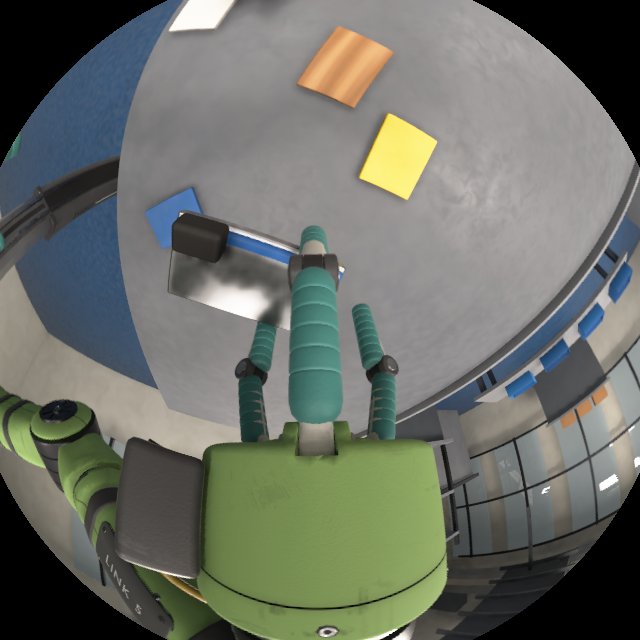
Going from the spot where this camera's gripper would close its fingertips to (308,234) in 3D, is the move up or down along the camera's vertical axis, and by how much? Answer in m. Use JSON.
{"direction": "up", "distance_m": 0.028}

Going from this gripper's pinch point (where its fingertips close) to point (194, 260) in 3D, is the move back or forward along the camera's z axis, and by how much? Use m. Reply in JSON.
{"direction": "back", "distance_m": 0.030}

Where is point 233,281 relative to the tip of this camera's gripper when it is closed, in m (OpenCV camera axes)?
(-0.046, -0.009, -0.020)

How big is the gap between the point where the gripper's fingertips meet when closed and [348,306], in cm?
34.9

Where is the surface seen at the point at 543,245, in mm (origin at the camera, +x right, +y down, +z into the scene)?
(600, -200, 320)

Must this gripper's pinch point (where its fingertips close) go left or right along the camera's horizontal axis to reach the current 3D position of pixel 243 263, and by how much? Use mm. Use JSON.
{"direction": "left", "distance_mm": 38}

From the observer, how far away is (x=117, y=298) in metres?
1.440

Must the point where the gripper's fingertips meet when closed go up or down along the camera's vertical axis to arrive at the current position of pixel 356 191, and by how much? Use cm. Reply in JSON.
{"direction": "up", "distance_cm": 19.1}

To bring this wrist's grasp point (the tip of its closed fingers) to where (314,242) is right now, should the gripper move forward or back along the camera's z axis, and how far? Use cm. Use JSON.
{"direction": "back", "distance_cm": 4.5}

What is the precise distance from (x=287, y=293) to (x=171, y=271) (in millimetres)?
73

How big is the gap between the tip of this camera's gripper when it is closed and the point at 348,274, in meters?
0.296

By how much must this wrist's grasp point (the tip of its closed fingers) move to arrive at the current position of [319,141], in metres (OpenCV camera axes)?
(0.002, -0.246, 0.102)

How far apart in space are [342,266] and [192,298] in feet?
0.302

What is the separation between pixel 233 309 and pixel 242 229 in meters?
0.049

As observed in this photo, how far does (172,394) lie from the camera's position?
869 mm

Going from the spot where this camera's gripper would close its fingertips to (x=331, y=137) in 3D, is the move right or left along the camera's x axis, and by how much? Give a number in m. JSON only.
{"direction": "right", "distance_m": 0.020}

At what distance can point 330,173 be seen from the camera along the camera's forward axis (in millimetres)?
272

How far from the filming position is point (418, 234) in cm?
34.6

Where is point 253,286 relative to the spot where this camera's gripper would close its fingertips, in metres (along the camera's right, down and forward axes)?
(-0.035, -0.006, -0.016)

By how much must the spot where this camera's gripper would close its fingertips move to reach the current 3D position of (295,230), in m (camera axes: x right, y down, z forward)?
(-0.039, -0.140, 0.210)
